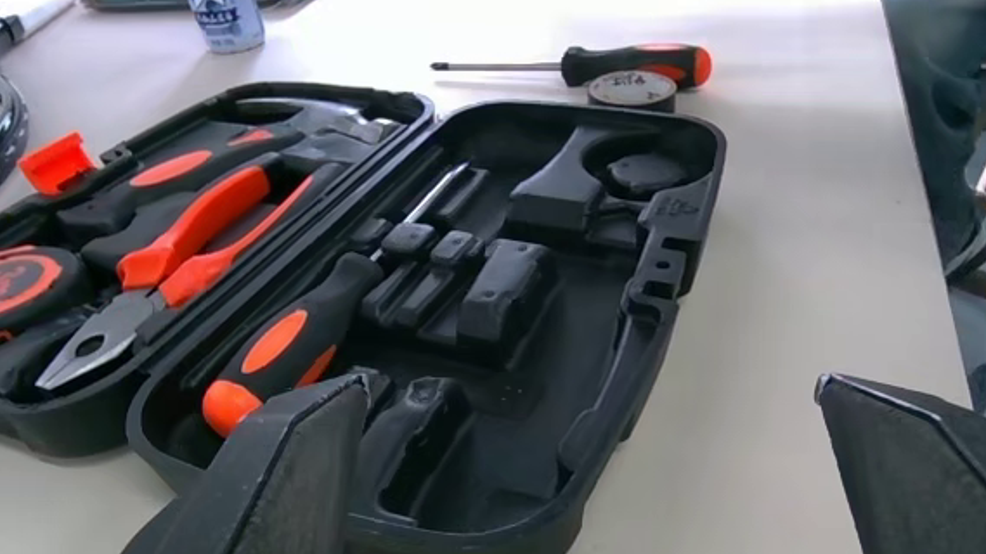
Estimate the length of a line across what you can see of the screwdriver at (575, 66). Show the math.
True size ≈ 16.9 cm
Endpoints: (432, 66), (711, 66)
Size in the image = 711 - 432 = 279 px
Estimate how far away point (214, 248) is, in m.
0.27
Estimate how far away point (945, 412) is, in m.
0.08
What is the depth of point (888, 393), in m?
0.09
